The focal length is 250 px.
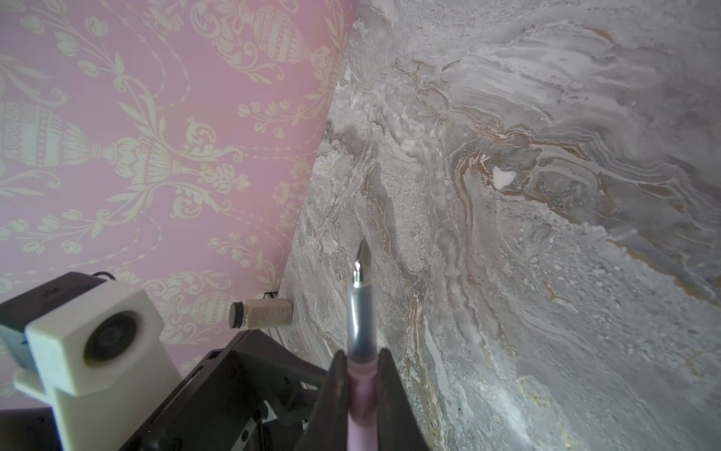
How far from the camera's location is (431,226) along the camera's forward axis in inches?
11.04

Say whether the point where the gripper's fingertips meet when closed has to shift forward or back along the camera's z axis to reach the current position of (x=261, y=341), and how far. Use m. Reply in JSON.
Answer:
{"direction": "forward", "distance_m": 0.075}

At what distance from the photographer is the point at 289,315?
0.507m

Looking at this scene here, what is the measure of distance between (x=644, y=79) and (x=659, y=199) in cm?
7.6

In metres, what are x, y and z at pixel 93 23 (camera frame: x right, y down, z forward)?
(-0.377, -0.260, 0.356)

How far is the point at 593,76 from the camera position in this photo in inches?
7.36

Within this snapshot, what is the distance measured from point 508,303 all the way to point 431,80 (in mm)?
249

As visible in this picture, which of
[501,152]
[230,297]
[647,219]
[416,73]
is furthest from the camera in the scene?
[230,297]

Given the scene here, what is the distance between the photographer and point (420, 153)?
307mm

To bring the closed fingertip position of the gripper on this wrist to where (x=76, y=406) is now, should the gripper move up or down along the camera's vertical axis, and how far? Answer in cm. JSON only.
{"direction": "down", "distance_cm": 2.1}

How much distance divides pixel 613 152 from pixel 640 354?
121 mm

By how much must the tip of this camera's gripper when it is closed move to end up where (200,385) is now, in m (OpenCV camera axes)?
(-0.091, 0.036, 0.047)

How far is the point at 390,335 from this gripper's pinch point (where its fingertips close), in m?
0.224

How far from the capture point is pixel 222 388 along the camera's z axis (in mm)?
152

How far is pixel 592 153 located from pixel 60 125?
0.640 m

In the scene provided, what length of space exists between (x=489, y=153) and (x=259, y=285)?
578 mm

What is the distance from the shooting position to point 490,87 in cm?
24.9

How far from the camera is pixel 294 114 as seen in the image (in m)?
0.544

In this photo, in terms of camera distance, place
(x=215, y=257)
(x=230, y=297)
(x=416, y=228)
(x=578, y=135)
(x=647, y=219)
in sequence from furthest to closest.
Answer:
(x=230, y=297) → (x=215, y=257) → (x=416, y=228) → (x=578, y=135) → (x=647, y=219)

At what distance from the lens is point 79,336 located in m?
0.097

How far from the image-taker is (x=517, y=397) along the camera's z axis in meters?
0.196

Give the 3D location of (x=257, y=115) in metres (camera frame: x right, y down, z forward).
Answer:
(-0.207, -0.197, 0.505)

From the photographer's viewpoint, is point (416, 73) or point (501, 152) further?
point (416, 73)

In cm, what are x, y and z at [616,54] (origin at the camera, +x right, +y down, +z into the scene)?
(18.2, -11.0, 17.8)

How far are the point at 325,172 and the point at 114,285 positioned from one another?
0.391m

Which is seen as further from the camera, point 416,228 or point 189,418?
point 416,228

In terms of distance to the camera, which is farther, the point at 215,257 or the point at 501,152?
the point at 215,257
